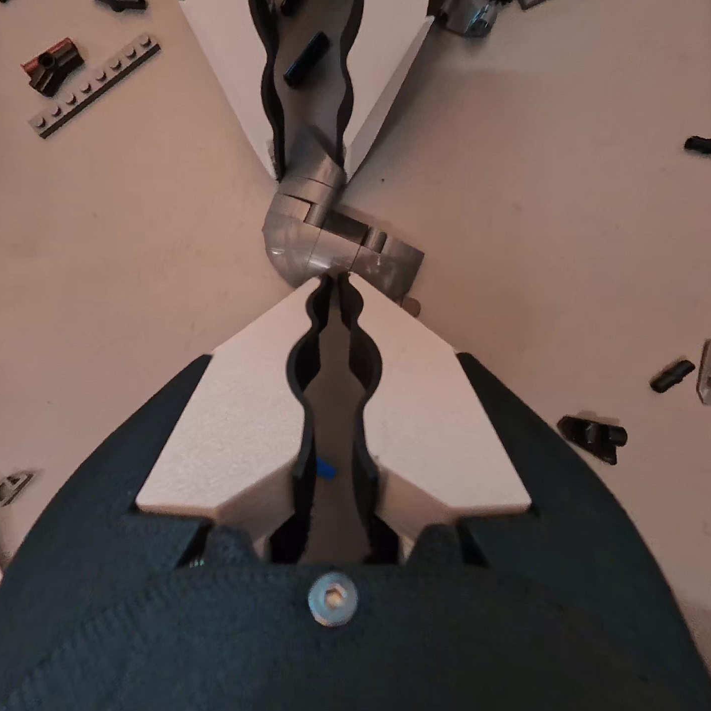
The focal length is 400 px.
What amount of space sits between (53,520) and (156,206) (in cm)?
13.8

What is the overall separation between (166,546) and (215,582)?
1.2cm

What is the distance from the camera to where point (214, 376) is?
8.8cm

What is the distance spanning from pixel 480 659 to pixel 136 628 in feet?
0.128

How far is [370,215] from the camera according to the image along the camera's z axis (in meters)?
0.164

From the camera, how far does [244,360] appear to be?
0.092 meters

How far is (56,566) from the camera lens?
0.057 m

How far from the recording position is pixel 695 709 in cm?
4.9

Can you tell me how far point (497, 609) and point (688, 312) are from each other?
0.170m

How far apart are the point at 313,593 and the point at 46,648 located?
0.106ft

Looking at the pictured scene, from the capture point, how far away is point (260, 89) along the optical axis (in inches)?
4.68

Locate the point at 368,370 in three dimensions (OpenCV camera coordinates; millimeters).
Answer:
(3, 3, 101)

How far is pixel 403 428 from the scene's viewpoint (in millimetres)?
79

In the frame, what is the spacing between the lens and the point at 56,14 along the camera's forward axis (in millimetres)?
158

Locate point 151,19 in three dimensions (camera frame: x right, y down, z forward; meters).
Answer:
(-0.090, -0.149, 0.160)

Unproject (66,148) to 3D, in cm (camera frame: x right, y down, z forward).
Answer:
(-12.5, -8.9, 15.9)

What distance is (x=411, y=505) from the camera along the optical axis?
69 mm
